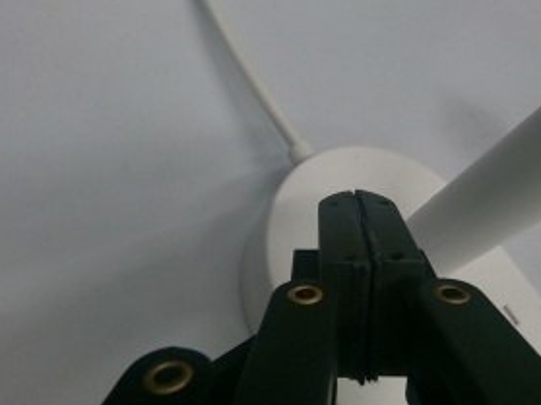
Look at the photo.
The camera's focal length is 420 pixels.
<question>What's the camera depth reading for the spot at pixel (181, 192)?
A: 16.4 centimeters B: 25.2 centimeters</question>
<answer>A: 16.4 centimeters</answer>
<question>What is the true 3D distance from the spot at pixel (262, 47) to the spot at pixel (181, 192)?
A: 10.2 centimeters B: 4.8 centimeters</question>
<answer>A: 10.2 centimeters</answer>
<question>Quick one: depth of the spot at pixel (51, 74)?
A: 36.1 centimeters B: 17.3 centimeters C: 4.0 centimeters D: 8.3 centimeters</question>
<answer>B: 17.3 centimeters</answer>
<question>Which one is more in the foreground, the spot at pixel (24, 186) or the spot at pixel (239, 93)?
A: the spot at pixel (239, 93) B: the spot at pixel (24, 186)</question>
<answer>B: the spot at pixel (24, 186)</answer>
